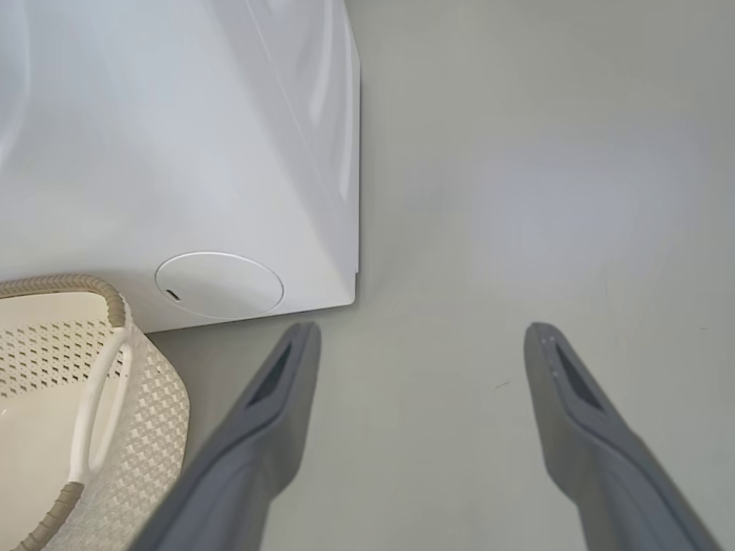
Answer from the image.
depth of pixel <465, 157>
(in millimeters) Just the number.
588
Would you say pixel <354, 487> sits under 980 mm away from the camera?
yes
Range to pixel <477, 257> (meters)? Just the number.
0.501
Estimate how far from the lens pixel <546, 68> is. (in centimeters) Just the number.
65.0
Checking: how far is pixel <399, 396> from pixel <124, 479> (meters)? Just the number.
0.209
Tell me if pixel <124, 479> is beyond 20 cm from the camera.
yes
